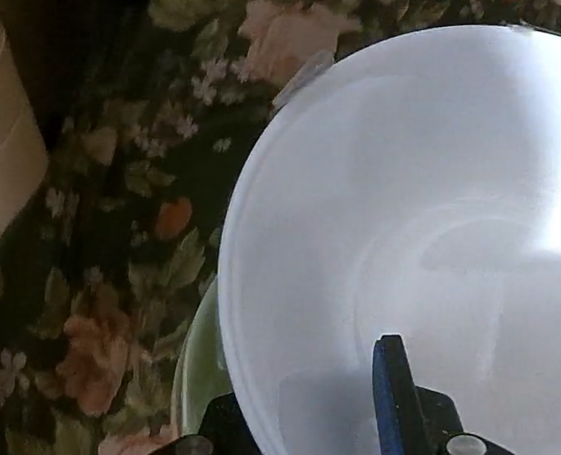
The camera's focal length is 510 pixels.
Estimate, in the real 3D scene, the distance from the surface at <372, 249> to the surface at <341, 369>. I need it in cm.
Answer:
3.8cm
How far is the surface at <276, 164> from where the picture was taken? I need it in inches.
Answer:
4.8in
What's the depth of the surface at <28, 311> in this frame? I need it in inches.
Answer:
6.8in
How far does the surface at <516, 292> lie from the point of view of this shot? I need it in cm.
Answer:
14.0cm
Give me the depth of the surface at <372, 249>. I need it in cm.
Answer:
14.7cm
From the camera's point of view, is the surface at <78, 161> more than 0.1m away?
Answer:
Yes
